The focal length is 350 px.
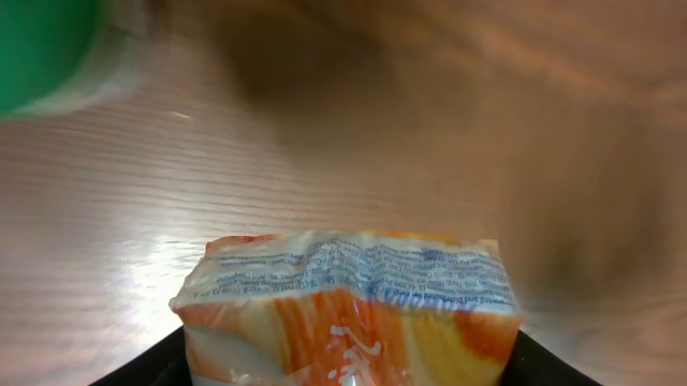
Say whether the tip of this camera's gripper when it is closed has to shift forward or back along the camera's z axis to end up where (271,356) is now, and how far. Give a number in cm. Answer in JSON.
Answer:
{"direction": "back", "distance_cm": 3.7}

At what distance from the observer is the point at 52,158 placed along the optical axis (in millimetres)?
146

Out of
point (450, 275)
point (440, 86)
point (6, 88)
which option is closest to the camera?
point (450, 275)

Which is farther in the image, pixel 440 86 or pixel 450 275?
pixel 440 86

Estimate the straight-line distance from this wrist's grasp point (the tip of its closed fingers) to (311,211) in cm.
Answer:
9.9

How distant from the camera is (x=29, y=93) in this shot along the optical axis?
0.138 m

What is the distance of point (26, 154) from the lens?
144mm

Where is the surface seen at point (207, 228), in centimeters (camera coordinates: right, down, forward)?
(-7.0, 1.8, 17.6)

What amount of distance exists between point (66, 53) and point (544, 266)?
0.308 metres

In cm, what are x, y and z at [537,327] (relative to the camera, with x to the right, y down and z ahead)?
(15.4, 10.9, 28.0)

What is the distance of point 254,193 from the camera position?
0.178 metres

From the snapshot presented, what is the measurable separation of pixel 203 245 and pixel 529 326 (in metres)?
0.254

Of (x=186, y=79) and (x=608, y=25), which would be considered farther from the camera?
(x=608, y=25)

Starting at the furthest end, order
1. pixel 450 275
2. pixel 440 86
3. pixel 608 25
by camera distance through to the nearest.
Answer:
pixel 608 25
pixel 440 86
pixel 450 275

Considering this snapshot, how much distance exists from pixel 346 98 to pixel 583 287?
254mm

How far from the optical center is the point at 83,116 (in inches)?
5.72

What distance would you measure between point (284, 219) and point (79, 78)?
0.108 meters

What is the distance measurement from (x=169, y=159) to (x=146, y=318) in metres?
0.087

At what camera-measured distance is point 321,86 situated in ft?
0.561

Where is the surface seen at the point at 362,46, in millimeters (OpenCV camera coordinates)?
(8, -72, 171)

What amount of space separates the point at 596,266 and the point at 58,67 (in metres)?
0.363

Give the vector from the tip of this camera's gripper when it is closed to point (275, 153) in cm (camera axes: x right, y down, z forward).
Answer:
(-3.4, -5.3, 7.9)

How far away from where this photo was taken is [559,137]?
226 mm

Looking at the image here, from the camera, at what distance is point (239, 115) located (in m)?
0.164

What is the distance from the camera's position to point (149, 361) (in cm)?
6.2

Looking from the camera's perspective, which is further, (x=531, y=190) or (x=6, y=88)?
(x=531, y=190)

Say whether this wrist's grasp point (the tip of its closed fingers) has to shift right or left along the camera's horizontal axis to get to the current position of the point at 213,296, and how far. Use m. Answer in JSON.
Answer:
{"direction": "left", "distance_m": 0.022}
